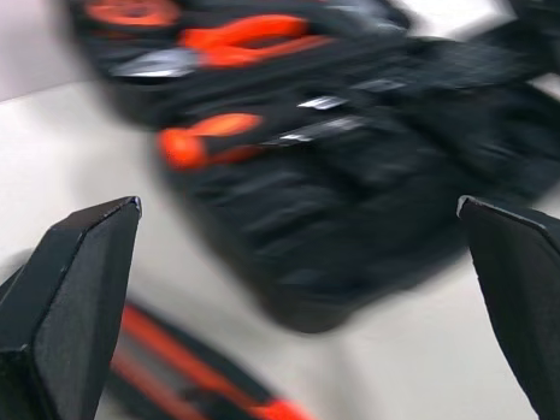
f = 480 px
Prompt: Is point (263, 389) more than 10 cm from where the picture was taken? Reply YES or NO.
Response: YES.

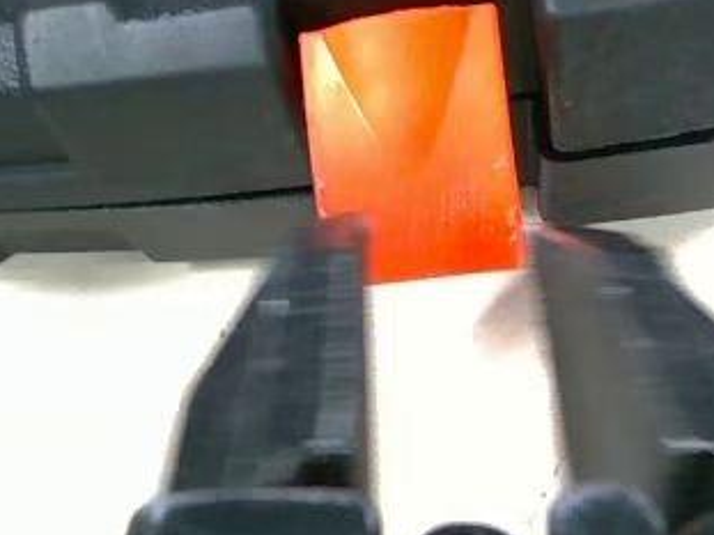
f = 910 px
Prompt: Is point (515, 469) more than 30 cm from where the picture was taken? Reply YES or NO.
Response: NO.

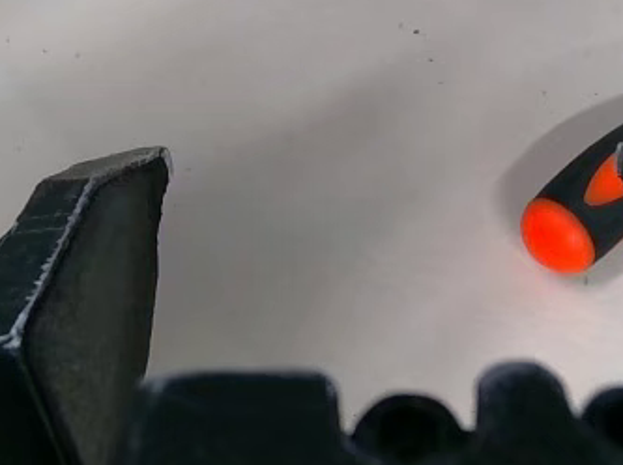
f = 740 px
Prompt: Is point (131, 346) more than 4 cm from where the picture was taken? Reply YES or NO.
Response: YES.

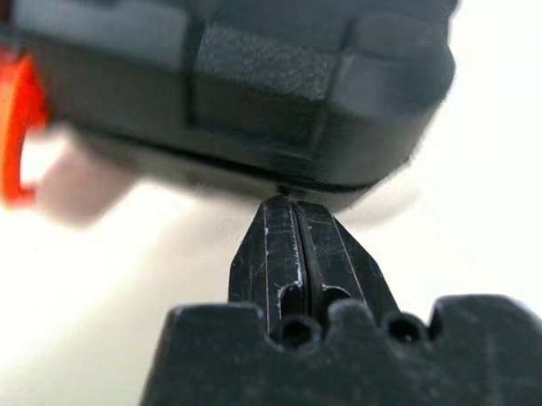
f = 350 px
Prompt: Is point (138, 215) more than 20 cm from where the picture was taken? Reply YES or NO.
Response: NO.

